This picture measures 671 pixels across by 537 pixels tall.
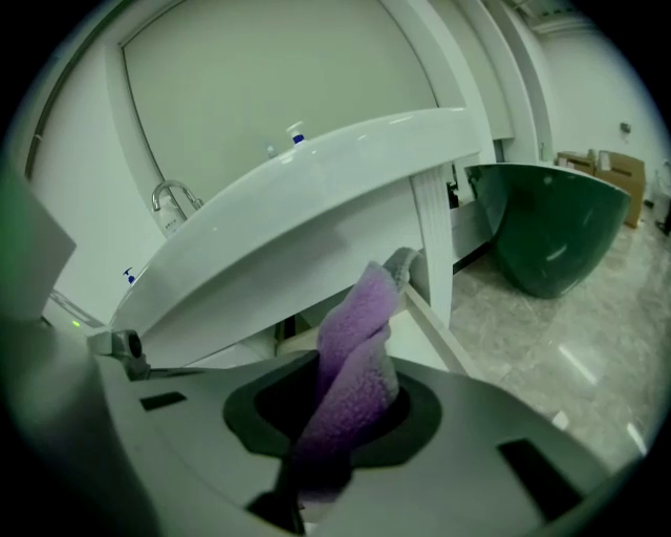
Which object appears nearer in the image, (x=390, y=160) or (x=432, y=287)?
(x=390, y=160)

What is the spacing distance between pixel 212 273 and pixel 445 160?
208 millimetres

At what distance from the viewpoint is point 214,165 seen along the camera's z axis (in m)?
0.525

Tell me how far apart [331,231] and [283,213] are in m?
0.061

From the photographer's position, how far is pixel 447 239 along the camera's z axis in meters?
0.186

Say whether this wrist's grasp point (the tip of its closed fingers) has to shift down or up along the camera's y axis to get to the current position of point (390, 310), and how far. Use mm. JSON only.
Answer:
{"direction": "up", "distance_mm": 28}

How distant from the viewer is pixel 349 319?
9.4 centimetres

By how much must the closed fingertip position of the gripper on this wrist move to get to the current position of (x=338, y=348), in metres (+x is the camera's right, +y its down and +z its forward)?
(0.007, -0.006, -0.018)

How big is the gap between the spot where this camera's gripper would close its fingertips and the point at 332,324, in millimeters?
21

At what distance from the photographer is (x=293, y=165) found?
8.7cm

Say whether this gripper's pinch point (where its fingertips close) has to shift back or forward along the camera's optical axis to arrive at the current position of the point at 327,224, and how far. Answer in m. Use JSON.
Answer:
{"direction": "forward", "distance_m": 0.041}

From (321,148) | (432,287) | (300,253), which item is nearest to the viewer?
(321,148)

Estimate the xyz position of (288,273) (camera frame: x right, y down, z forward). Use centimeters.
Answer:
(-5.0, 0.4, 16.1)

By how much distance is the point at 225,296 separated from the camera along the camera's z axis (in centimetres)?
15.4

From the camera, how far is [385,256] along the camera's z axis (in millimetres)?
178

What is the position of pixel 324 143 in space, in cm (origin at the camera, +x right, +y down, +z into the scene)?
(-0.8, -8.0, 8.5)

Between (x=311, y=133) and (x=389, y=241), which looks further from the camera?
(x=311, y=133)

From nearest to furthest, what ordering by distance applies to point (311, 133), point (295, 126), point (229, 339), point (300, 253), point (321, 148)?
1. point (321, 148)
2. point (300, 253)
3. point (229, 339)
4. point (295, 126)
5. point (311, 133)

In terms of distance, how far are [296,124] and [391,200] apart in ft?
1.188

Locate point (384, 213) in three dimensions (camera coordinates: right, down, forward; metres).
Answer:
(0.048, -0.058, 0.155)

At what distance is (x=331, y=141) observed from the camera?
85mm

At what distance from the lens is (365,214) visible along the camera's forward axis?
0.151m

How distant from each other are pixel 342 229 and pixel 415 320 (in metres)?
0.206

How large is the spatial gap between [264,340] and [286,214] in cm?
24.0

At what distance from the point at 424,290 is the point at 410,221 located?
0.124 metres

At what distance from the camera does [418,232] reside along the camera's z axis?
0.174m
